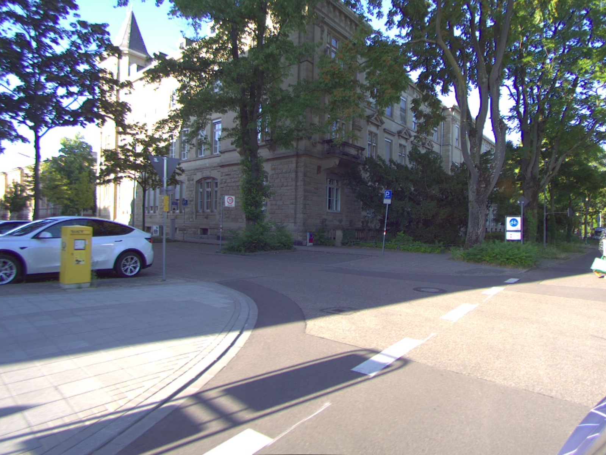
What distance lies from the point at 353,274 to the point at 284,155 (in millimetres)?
15599

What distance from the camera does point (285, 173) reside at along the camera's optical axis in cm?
2584

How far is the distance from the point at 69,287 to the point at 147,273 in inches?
132

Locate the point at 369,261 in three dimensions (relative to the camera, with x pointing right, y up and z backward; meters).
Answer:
(2.81, -1.39, -15.87)

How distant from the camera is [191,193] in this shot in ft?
112

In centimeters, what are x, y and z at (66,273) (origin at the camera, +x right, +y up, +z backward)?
(-501, -93, -796)

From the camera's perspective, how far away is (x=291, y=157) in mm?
25428

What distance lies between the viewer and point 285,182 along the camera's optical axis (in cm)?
2577

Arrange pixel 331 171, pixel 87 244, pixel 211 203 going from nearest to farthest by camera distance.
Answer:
pixel 87 244 < pixel 331 171 < pixel 211 203

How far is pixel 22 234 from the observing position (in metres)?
8.58

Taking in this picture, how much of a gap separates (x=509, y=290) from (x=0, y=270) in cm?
1161

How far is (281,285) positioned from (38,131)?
10.3 meters

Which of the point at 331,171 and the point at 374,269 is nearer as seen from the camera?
the point at 374,269

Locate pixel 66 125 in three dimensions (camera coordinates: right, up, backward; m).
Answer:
(-7.86, 3.26, -12.44)

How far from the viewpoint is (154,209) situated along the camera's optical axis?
1526 inches

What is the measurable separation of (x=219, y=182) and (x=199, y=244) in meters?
7.31

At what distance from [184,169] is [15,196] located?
4003 centimetres

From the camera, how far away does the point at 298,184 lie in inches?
990

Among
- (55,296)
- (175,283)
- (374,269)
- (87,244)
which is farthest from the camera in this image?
(374,269)

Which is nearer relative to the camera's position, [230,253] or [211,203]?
[230,253]

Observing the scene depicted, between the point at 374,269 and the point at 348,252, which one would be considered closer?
the point at 374,269

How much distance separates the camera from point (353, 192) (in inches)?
1151

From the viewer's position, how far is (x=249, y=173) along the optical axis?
66.2 feet
